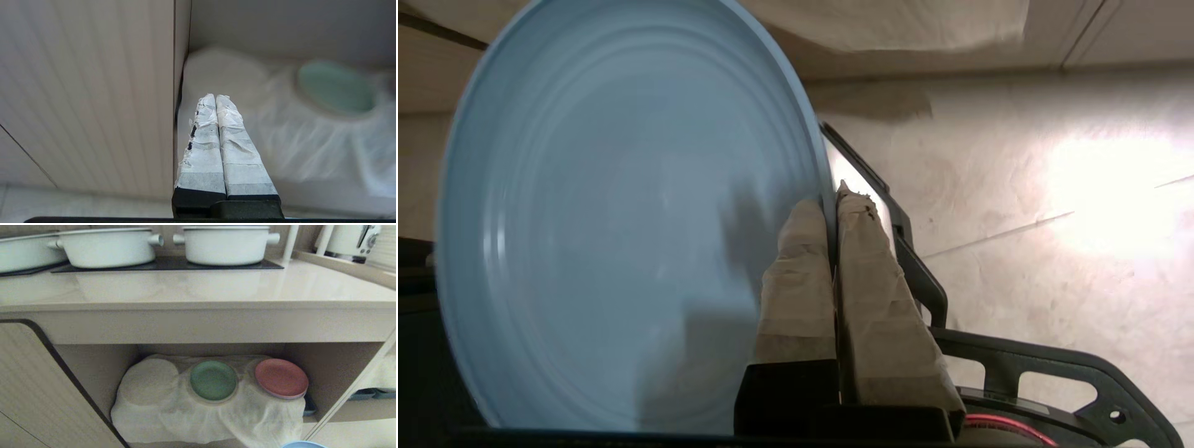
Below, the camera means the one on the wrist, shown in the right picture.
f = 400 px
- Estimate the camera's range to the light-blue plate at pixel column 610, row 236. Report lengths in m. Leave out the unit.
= 0.194
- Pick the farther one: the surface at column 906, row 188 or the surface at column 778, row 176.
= surface at column 906, row 188
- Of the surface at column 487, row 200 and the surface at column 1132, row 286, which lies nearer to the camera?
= surface at column 487, row 200
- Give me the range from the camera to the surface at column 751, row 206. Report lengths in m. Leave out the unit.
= 0.169
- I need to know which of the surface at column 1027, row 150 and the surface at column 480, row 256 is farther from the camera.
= surface at column 1027, row 150
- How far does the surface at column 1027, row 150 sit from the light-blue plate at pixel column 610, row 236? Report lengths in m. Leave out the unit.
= 0.641
